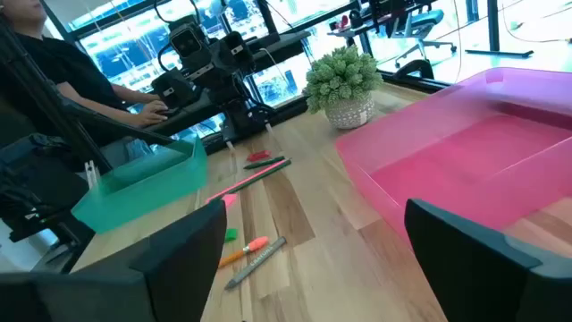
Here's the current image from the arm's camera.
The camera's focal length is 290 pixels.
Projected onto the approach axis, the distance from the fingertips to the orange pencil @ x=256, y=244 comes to 204 millimetres.
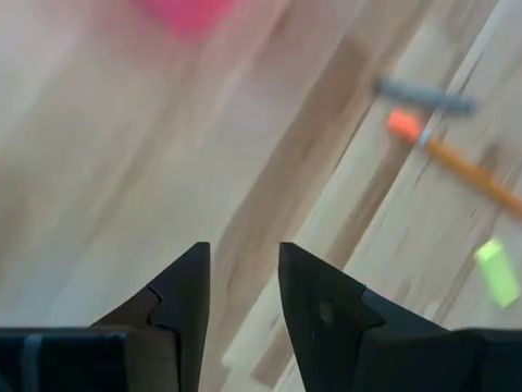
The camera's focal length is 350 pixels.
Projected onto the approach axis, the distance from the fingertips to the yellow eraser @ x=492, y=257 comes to 142 millimetres.
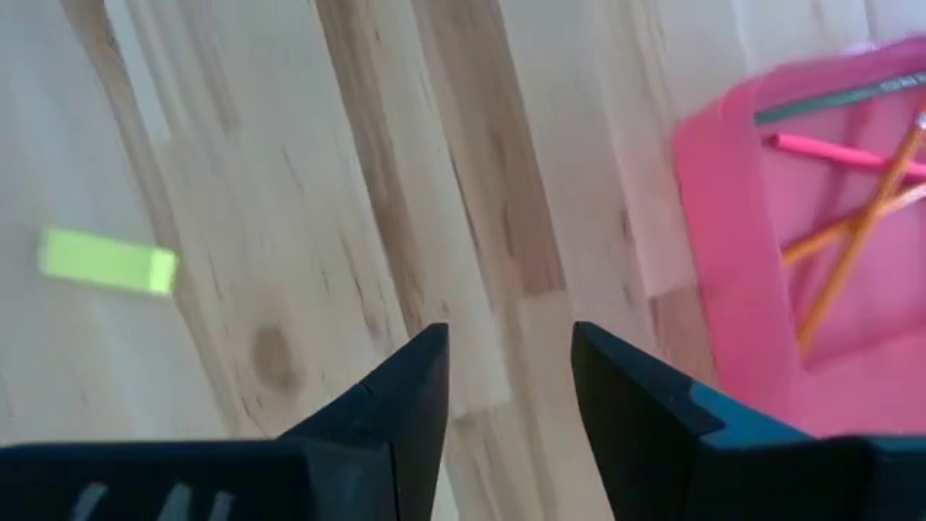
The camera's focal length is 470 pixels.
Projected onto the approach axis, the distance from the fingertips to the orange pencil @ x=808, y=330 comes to 156 millimetres.
